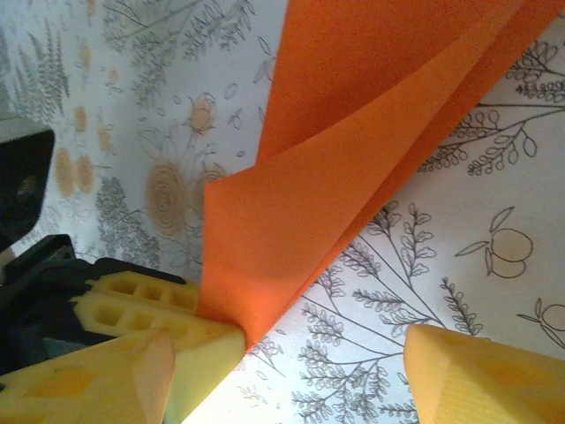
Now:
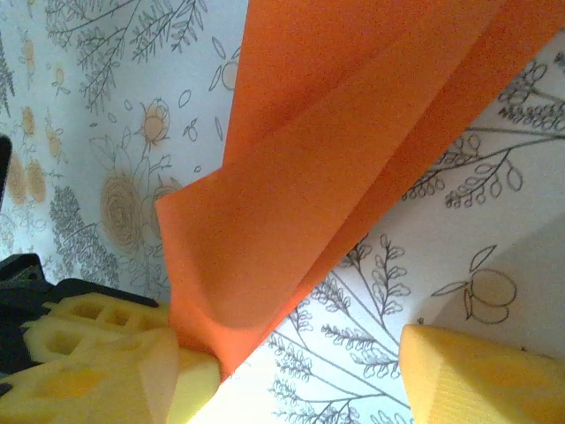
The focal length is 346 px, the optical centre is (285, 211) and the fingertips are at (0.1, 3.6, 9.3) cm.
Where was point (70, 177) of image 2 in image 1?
[117, 168]
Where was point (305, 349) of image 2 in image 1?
[336, 314]
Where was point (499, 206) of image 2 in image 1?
[516, 171]
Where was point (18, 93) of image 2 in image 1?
[73, 94]
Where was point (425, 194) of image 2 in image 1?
[450, 165]
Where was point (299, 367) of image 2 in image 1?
[331, 331]
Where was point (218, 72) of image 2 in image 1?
[263, 67]
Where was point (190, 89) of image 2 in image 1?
[236, 83]
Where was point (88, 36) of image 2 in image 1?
[143, 40]
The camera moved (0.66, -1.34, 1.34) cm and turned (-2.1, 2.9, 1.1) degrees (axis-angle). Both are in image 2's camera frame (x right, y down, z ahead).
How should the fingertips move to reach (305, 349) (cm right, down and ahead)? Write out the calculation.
Same point in image 1: (336, 314)
Lens distortion: small
With the camera's turn undone = (336, 314) rotated by (2.1, -2.9, -1.1) degrees = (320, 299)
Shift in y = 299 - 349 = -50 px
Pixels from centre = 299 - 211 = 88 px
Depth = (focal length * move down - pixels from centre * move ahead) / shift = (346 * (-1.34) - 88 * 1.34) / (-50) = (-463.64 - 117.92) / (-50) = -581.56 / (-50) = 11.6 cm
Right of the camera = (x - centre x) * depth / focal length = (305 - 285) * 11.6 / 346 = 0.7 cm
Down from the camera = (y - centre y) * depth / focal length = (349 - 211) * 11.6 / 346 = 4.6 cm
From the fingertips = (right, down, depth) - fingertips = (0.7, 4.6, 11.6) - (0.1, 3.6, 9.3) = (0.6, 1.0, 2.3) cm
Between the fingers? no
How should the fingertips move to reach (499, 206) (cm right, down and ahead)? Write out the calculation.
Same point in image 1: (516, 171)
Lens distortion: small
With the camera's turn undone = (516, 171) rotated by (2.1, -2.9, -1.1) degrees = (492, 155)
Shift in y = 155 - 206 = -51 px
Pixels from centre = 155 - 211 = -56 px
Depth = (focal length * move down - pixels from centre * move ahead) / shift = (346 * (-1.34) - (-56) * 1.34) / (-51) = (-463.64 - (-75.04)) / (-51) = -388.6 / (-51) = 7.6 cm
Right of the camera = (x - centre x) * depth / focal length = (499 - 285) * 7.6 / 346 = 4.7 cm
Down from the camera = (y - centre y) * depth / focal length = (206 - 211) * 7.6 / 346 = -0.1 cm
From the fingertips = (right, down, depth) - fingertips = (4.7, -0.1, 7.6) - (0.1, 3.6, 9.3) = (4.6, -3.7, -1.7) cm
Between the fingers? no
